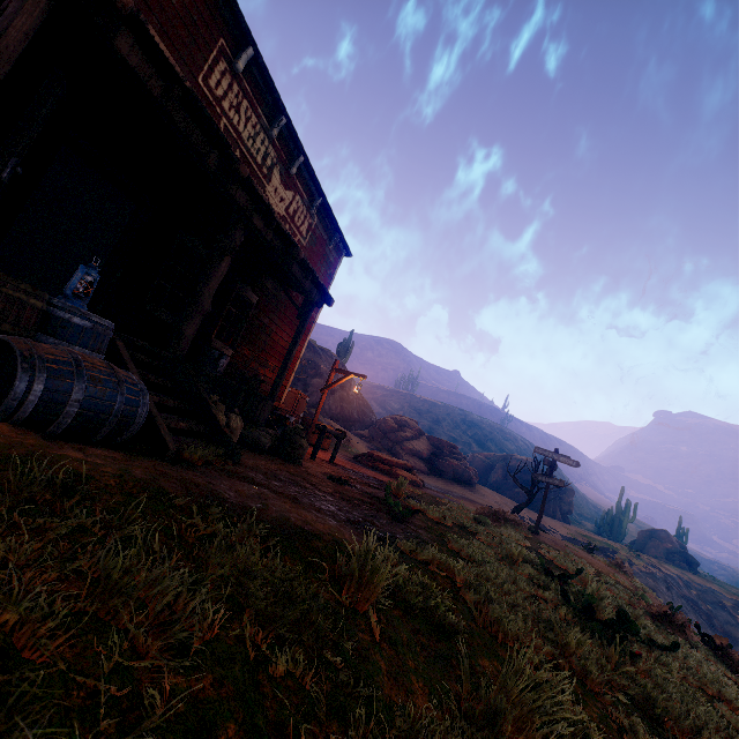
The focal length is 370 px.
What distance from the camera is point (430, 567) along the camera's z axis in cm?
373

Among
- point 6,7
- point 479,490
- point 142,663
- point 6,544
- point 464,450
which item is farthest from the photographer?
point 464,450

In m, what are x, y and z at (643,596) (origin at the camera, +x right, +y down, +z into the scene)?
(6.73, 5.57, 9.07)

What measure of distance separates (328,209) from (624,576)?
1588 cm

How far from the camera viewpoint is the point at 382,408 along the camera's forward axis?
2579 inches

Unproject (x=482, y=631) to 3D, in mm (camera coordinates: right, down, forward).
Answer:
(893, 2074, 2930)

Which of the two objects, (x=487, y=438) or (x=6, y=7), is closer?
(x=6, y=7)

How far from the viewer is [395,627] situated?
7.07 feet

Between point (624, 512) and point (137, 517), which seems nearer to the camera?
point (137, 517)

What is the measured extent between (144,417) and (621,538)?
5234 cm

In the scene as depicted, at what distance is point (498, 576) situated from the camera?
448 centimetres

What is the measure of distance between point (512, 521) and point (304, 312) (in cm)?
964

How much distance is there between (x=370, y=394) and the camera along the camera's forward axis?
225 ft

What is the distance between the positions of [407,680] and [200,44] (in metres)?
9.01

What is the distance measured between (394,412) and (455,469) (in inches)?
1476

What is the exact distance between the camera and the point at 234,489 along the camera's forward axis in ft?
10.1

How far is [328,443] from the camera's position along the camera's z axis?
15.0 m

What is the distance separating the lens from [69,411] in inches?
98.9

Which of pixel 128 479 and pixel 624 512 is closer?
pixel 128 479

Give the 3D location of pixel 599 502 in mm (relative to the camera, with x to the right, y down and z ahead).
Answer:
(46407, 26867, 74438)

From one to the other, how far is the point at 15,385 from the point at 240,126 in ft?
24.7

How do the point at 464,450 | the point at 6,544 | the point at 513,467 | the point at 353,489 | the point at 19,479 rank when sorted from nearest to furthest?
the point at 6,544 < the point at 19,479 < the point at 353,489 < the point at 513,467 < the point at 464,450

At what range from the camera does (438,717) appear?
1634mm
